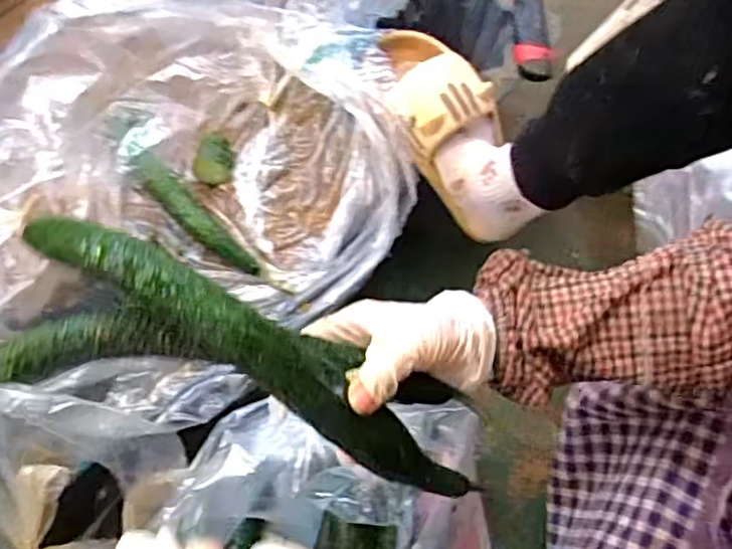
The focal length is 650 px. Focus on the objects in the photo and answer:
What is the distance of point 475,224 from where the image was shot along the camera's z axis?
702 mm

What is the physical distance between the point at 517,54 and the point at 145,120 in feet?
1.349

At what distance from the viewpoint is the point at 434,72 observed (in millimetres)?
677

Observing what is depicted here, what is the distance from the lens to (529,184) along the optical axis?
612 millimetres

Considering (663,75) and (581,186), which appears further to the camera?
(581,186)

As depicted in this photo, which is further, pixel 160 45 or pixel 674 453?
pixel 160 45

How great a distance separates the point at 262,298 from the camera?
663 millimetres

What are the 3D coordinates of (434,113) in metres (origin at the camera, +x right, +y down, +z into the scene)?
(0.070, -0.163, 0.660)

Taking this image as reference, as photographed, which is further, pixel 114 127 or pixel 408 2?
pixel 408 2

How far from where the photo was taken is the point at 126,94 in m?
0.668

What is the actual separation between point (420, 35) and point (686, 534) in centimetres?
52.8

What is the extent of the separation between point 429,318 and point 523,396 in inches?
3.26

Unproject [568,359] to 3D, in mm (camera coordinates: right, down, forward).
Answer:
(121, 51, 390)

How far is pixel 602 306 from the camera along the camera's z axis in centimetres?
38.7

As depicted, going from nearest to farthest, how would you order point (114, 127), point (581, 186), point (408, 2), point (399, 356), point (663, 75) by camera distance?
point (399, 356) → point (663, 75) → point (581, 186) → point (114, 127) → point (408, 2)

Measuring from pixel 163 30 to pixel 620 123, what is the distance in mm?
491

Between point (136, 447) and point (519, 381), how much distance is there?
0.374 metres

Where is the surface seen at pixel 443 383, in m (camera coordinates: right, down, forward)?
(0.049, 0.068, 0.409)

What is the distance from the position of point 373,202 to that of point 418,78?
13.5cm

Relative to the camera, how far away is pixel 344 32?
71.8cm

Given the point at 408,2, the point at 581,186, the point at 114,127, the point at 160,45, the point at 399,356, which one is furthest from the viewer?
the point at 408,2

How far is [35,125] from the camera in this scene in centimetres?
60.6

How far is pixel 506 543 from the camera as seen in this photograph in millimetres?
706
